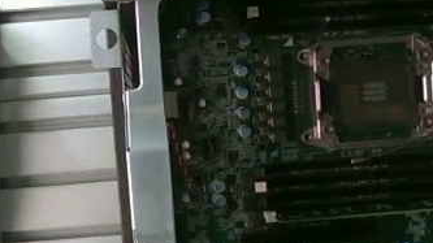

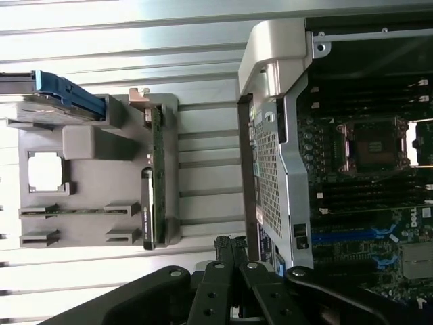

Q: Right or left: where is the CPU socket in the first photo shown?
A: right
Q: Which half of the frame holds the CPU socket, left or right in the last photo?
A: right
